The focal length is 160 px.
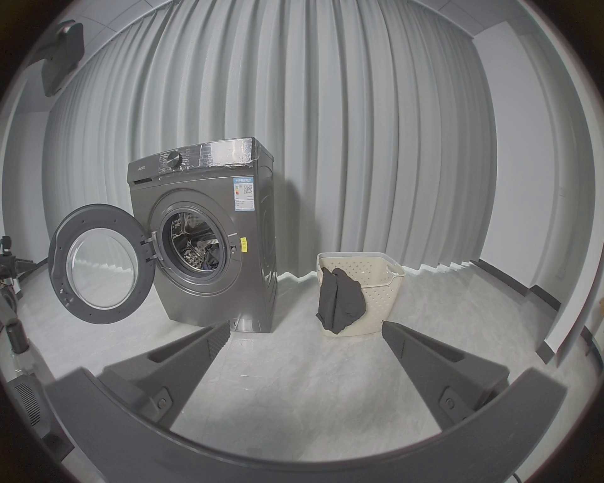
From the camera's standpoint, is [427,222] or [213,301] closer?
[213,301]

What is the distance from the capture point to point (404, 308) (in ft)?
2.867

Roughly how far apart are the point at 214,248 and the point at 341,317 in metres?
0.647

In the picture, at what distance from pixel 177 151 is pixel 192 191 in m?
0.156

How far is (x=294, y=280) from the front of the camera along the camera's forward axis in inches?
47.62

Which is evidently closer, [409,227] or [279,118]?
[279,118]

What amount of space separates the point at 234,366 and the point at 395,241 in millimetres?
1310

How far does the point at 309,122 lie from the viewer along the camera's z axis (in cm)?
87.8

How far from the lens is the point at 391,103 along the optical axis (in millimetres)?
814

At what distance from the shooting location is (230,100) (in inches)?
31.44

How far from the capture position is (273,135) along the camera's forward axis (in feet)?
2.920

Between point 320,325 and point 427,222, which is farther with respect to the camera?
point 427,222

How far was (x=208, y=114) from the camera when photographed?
0.787m

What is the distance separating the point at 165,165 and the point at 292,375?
928 millimetres

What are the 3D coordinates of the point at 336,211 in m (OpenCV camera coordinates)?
(0.224, -0.197, 1.068)

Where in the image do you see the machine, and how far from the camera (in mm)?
[201, 233], 852 mm

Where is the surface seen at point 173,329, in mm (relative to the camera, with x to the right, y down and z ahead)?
(-696, 475, 669)

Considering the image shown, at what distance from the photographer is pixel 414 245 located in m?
1.215
